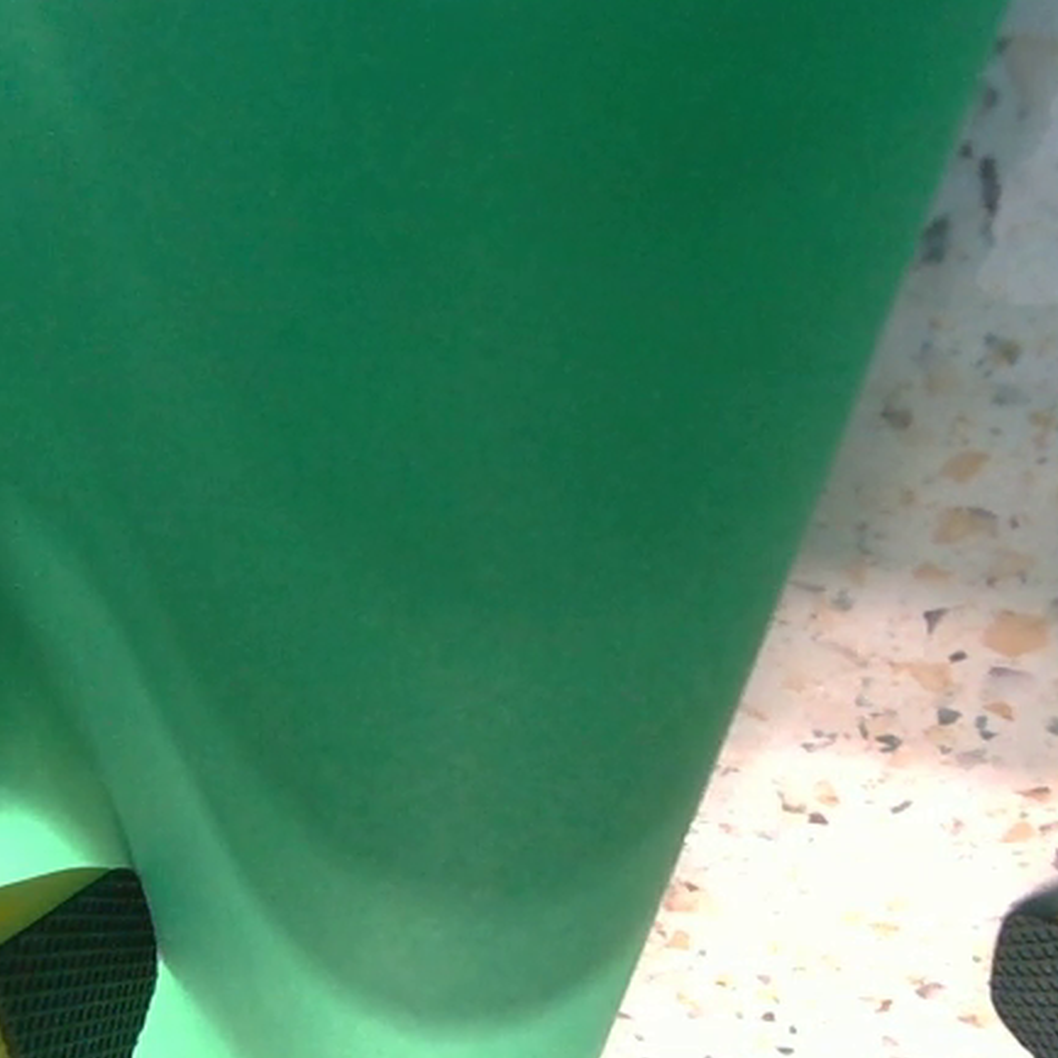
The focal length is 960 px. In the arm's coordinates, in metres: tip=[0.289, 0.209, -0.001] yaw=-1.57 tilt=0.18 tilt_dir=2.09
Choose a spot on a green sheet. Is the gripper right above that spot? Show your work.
Green sheet: pixel (328, 365)
Where the gripper would land: (599, 914)
Gap right in the image ≈ -0.017 m
Gap up in the image ≈ 0.056 m
Image right, in the arm's axes = (cos(yaw), sin(yaw)) = (cos(-1.57), sin(-1.57)) = (0.001, -1.000)
Image up, in the arm's axes = (-sin(yaw), cos(yaw)) = (1.000, 0.001)
Move = gap right × image right + gap up × image up = -0.017 × (0.001, -1.000) + 0.056 × (1.000, 0.001) = (0.056, 0.017) m
Target = tip + move = (0.289, 0.209) + (0.056, 0.017) = (0.345, 0.226) m
Distance to move = √(0.056² + 0.017²) = 0.059 m
Lined up (within 0.02 m)? 0.059 ≥ 0.02, so no
